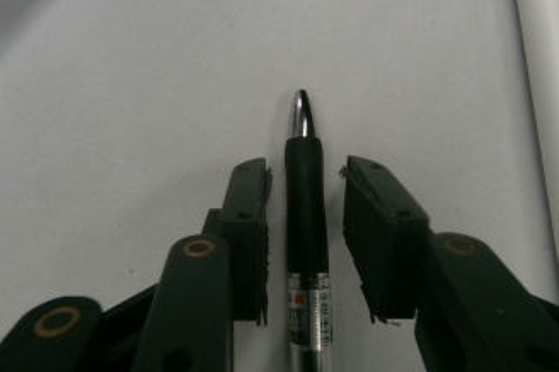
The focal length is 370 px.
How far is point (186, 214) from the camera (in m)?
0.112
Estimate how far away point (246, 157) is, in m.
0.116
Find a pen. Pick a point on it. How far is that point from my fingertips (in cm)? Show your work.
Where the fingertips would meet: pixel (299, 191), depth: about 11.4 cm
Pen: pixel (309, 282), depth: about 9.9 cm
Forward = object depth - fingertip depth = 9.9 - 11.4 = -1.5 cm
Right of the fingertips: about 0.2 cm
Down from the fingertips: about 2.3 cm
Total distance = sqrt(forward^2 + right^2 + down^2) = sqrt((-1.5)^2 + 0.2^2 + 2.3^2) = 2.8 cm
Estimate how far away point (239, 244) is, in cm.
7.2
